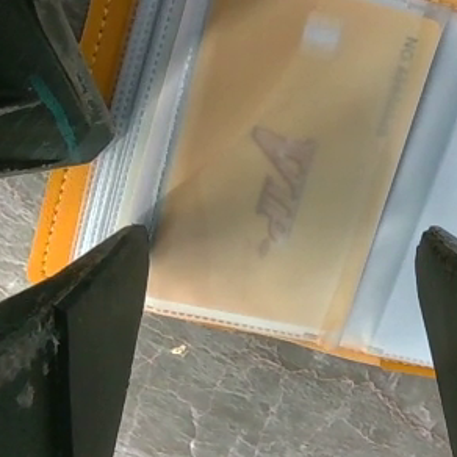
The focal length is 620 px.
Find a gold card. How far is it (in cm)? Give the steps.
Position in the image: (310, 72)
Endpoints: (178, 128), (389, 187)
Span in the image = √((389 - 178)² + (187 - 128)²) = 219 px
Real span ≈ 5.6 cm
Distance = focal length · real span / span in the image = 620 · 5.6 / 219 = 15.9 cm
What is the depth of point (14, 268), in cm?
16.0
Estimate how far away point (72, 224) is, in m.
0.159
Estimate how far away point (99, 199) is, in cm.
15.7
